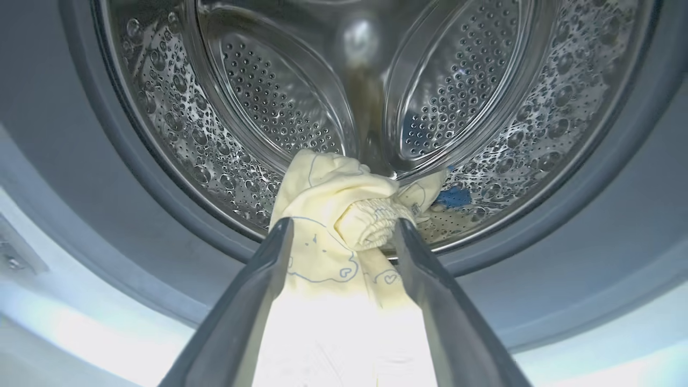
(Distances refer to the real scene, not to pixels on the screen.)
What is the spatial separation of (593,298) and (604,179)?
6.2cm

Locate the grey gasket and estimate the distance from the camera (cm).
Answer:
(592,214), 13.4 cm

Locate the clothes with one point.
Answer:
(328, 199)

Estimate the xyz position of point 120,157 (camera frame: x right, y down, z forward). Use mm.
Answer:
(-124, -16, 143)

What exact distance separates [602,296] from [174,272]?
0.735 ft

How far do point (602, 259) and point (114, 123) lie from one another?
263mm

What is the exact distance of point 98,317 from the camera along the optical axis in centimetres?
17.2

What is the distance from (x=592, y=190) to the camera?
0.451ft

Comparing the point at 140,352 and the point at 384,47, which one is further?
the point at 384,47

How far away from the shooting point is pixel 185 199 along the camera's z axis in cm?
18.0

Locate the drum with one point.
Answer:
[279,91]

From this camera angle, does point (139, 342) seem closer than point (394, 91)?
Yes

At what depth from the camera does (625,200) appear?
121mm

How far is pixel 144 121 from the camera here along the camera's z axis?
163 millimetres

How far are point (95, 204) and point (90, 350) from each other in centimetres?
12.8

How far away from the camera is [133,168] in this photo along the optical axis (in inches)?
5.92

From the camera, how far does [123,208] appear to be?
0.456 feet

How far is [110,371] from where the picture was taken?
0.18m

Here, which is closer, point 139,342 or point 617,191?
point 617,191

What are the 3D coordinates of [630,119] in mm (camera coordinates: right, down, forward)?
(146, -34, 125)
